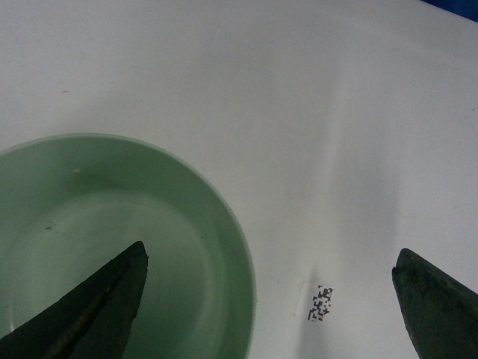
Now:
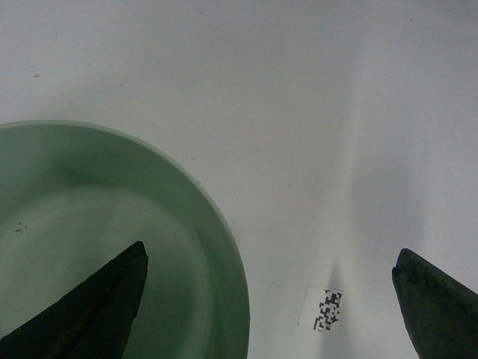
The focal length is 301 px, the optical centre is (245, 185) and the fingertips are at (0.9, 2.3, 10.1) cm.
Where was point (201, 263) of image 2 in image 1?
[210, 259]
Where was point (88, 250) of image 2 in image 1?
[110, 247]
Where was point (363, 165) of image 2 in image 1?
[347, 169]
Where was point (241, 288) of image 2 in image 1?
[250, 281]
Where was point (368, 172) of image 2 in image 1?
[351, 175]
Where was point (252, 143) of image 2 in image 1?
[254, 151]
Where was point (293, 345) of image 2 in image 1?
[290, 333]
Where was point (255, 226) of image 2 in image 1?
[257, 227]
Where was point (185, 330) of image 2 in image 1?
[195, 319]
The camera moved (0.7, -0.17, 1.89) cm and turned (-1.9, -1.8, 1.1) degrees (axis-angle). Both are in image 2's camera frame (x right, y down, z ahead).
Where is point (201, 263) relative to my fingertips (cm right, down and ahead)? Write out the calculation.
Same point in image 1: (210, 259)
Lens distortion: small
Corrected for the turn = (210, 259) rotated by (1.9, 1.8, -1.1) degrees = (221, 249)
Parallax in x = 221 - 201 = 20 px
Pixels from centre = 221 - 245 = -24 px
Depth = (focal length · move right - pixels from centre · move ahead) / parallax = (301 · 0.7 - (-24) · 1.89) / 20 = (210.7 - (-45.36)) / 20 = 256.06 / 20 = 12.8 cm
Right of the camera = (x - centre x) · depth / focal length = (201 - 245) · 12.8 / 301 = -1.9 cm
Down from the camera = (y - centre y) · depth / focal length = (263 - 185) · 12.8 / 301 = 3.3 cm
From the fingertips = (right, down, depth) - fingertips = (-1.9, 3.3, 12.8) - (0.9, 2.3, 10.1) = (-2.8, 1.0, 2.7) cm
If I closed now, would that point be between the fingertips? no
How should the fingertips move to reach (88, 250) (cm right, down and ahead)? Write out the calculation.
Same point in image 1: (110, 247)
Lens distortion: small
Corrected for the turn = (110, 247) rotated by (1.9, 1.8, -1.1) degrees = (123, 238)
Parallax in x = 123 - 88 = 35 px
Pixels from centre = 123 - 245 = -122 px
Depth = (focal length · move right - pixels from centre · move ahead) / parallax = (301 · 0.7 - (-122) · 1.89) / 35 = (210.7 - (-230.58)) / 35 = 441.28 / 35 = 12.6 cm
Right of the camera = (x - centre x) · depth / focal length = (88 - 245) · 12.6 / 301 = -6.6 cm
Down from the camera = (y - centre y) · depth / focal length = (250 - 185) · 12.6 / 301 = 2.7 cm
From the fingertips = (right, down, depth) - fingertips = (-6.6, 2.7, 12.6) - (0.9, 2.3, 10.1) = (-7.5, 0.4, 2.5) cm
If I closed now, would that point be between the fingertips? no
